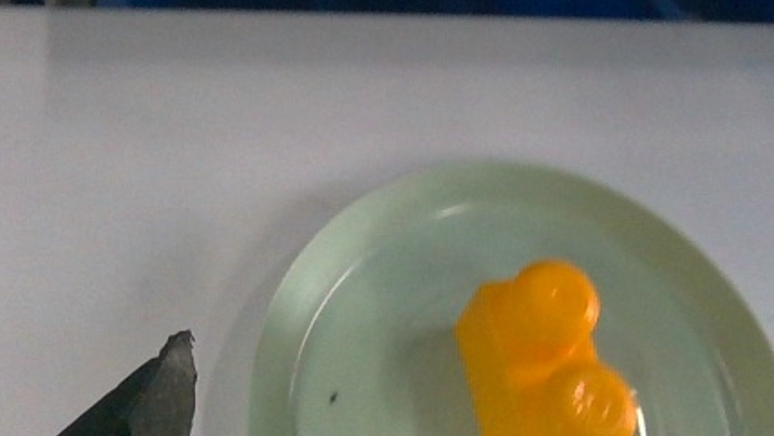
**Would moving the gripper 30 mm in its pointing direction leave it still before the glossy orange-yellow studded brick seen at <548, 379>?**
yes

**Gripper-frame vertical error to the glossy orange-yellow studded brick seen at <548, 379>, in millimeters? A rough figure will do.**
down 74 mm

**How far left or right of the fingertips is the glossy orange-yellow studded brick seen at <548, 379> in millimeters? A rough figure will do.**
right 26 mm

